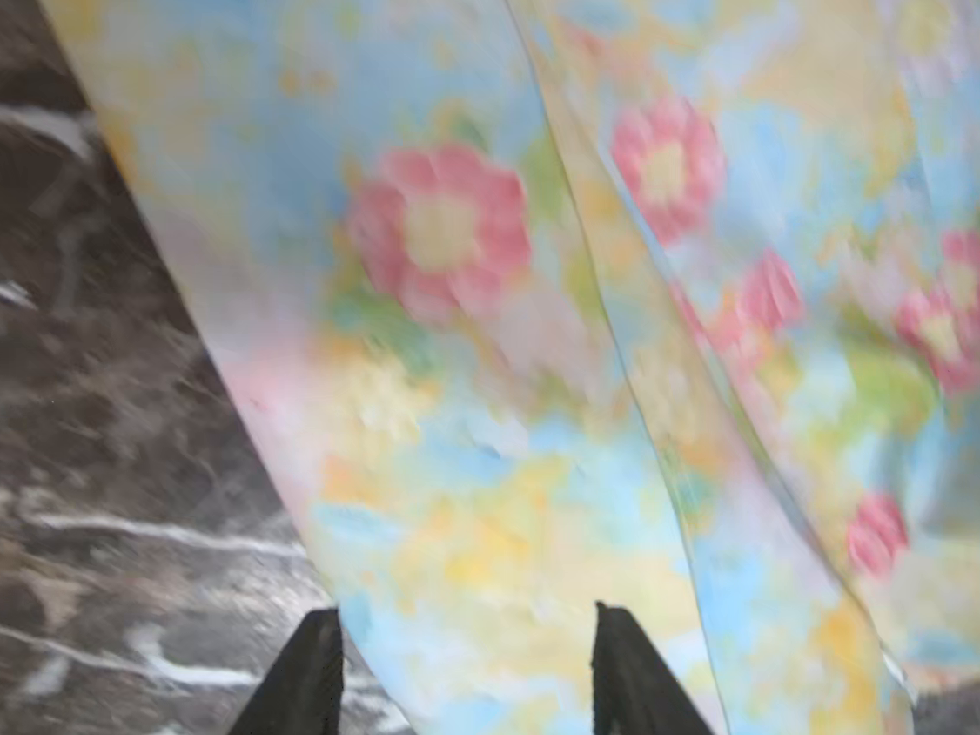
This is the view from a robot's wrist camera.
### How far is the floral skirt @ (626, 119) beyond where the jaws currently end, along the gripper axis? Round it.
0.14 meters from the fingertips.

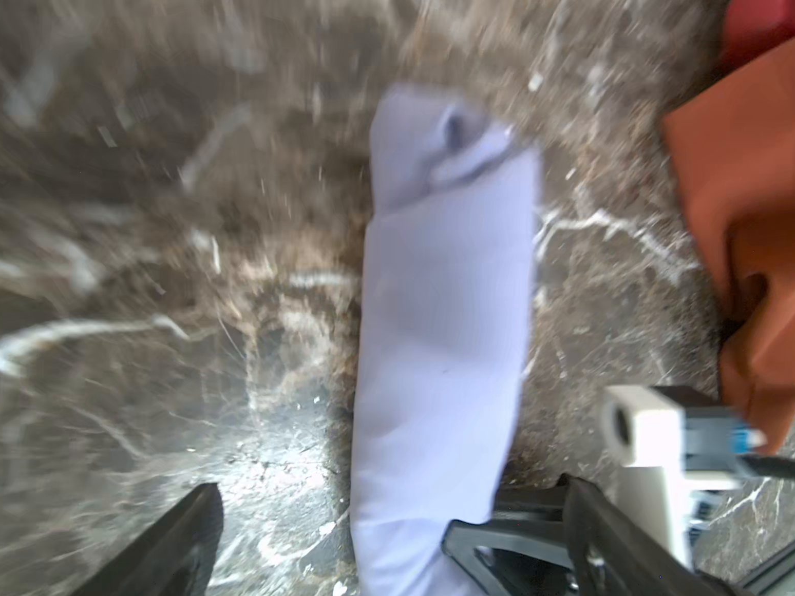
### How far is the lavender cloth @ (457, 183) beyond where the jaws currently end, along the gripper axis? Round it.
0.07 meters from the fingertips.

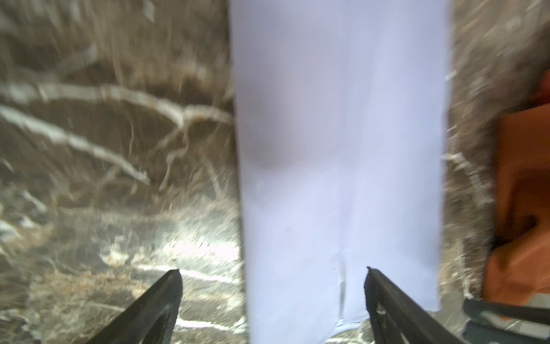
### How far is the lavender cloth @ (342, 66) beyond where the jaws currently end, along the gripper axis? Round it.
0.12 meters from the fingertips.

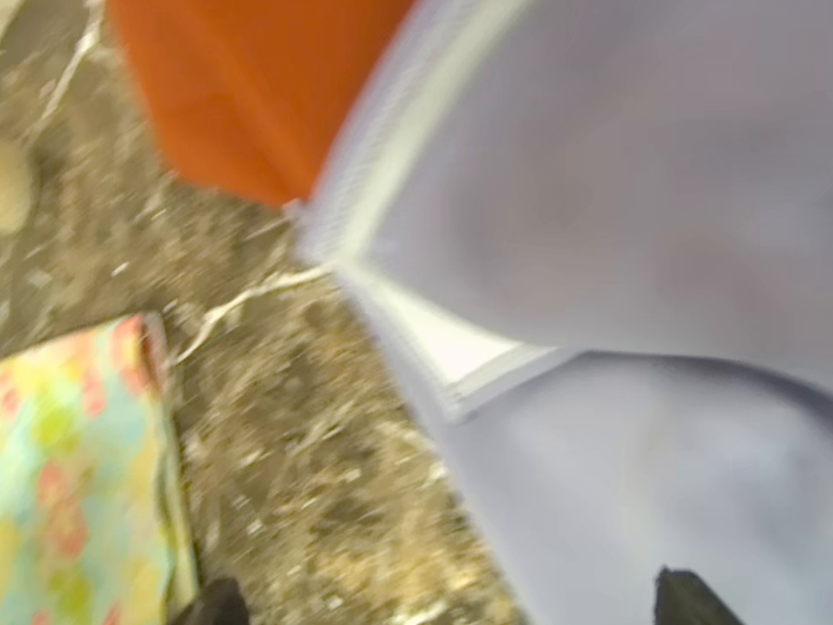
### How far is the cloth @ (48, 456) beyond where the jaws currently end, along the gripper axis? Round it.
0.24 meters from the fingertips.

